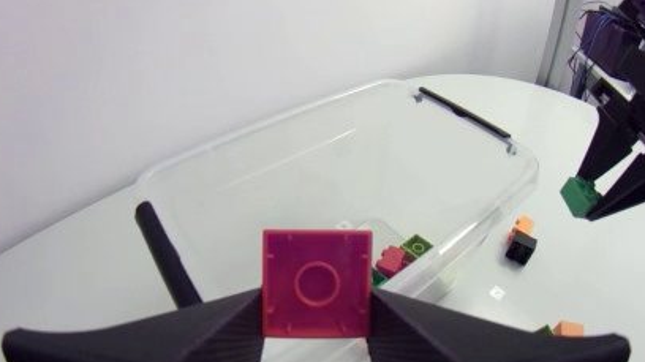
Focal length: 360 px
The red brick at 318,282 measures 3.2 centimetres across.
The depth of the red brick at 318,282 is 10.3 centimetres.
